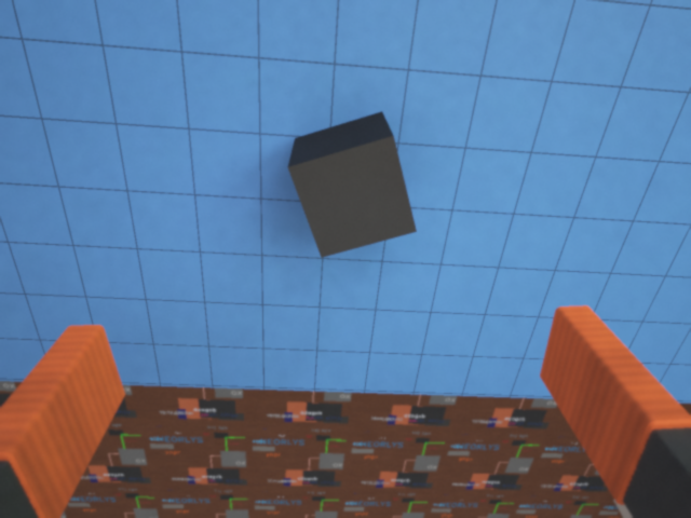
What's the distance from my viewpoint to the block located at x=351, y=185?
a) 6.6 cm
b) 10.3 cm
c) 16.2 cm
d) 25.4 cm
c
Depth comparison between point x=175, y=425 and point x=540, y=89: which is farther?
a) point x=175, y=425
b) point x=540, y=89
a
What depth does the camera see point x=44, y=284 at?
a) 8.3 cm
b) 13.6 cm
c) 22.2 cm
d) 36.5 cm
c
Depth of point x=674, y=313 from the viewer?
a) 24.4 cm
b) 11.6 cm
a
From the camera, how far is point x=442, y=504?
a) 192.8 cm
b) 692.9 cm
c) 452.4 cm
d) 295.3 cm
a
What's the distance between the block located at x=351, y=185 and point x=524, y=208?
a) 19.5 cm
b) 9.4 cm
b
Going by depth from the camera, is point x=473, y=28 the nearer one relative to point x=524, y=208?
a) Yes
b) No
a
